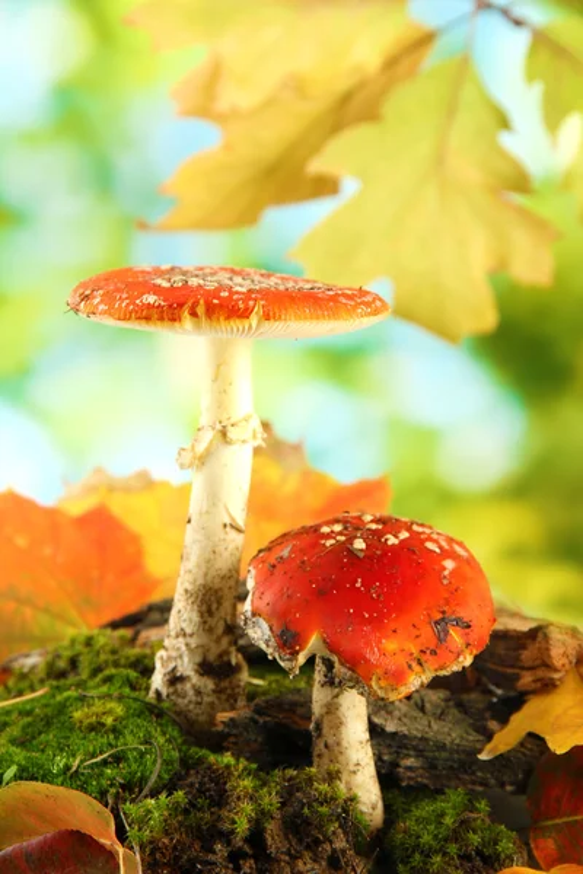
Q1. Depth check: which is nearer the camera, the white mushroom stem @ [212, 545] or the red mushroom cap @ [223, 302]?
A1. red mushroom cap

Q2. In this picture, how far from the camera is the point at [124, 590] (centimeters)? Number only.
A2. 55.3

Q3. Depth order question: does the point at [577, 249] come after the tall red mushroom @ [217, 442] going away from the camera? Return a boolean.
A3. true

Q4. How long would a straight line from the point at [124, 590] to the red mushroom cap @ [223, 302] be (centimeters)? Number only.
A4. 20.4

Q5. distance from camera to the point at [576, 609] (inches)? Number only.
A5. 24.7

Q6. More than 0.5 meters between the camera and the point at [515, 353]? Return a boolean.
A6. true

